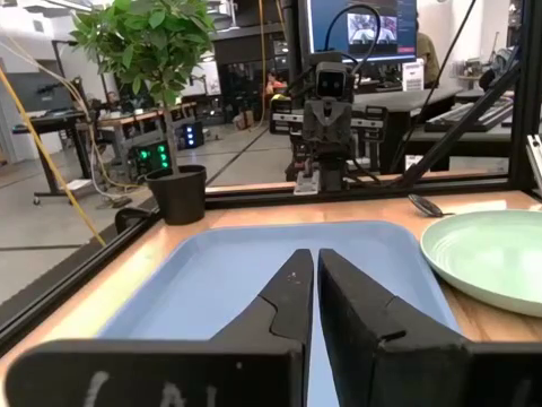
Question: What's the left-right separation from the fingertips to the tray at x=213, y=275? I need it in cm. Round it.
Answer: 10 cm to the left, approximately.

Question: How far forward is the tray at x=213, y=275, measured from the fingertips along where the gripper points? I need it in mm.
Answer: Approx. 345 mm.

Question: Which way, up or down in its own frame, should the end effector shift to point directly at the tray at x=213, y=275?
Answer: Go down.

